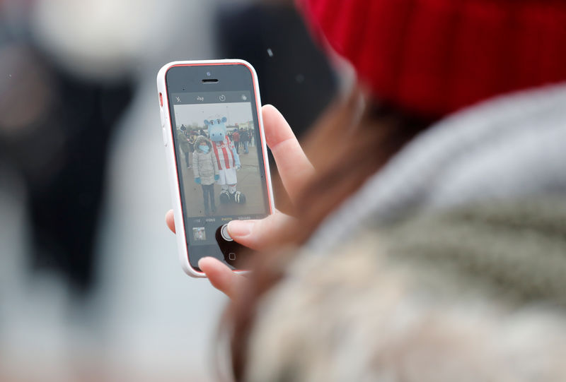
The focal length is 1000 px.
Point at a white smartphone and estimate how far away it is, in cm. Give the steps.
Pixel: (212, 154)
Opposite edges: (204, 275), (208, 61)
Span in the image = √((208 - 204)² + (275 - 61)²) = 214 px
Physical span ≈ 12.6 cm
Distance from the camera = focal length · physical span / span in the image = 1000 · 12.6 / 214 = 58.9 cm
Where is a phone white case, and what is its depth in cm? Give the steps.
Pixel: (174, 163)
Opposite edges: (191, 275), (201, 61)
Span in the image = √((201 - 191)² + (275 - 61)²) = 214 px
Physical span ≈ 12.3 cm
Distance from the camera = focal length · physical span / span in the image = 1000 · 12.3 / 214 = 57.5 cm
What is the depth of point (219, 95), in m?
0.61
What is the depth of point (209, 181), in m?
0.58
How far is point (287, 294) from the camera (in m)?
0.32
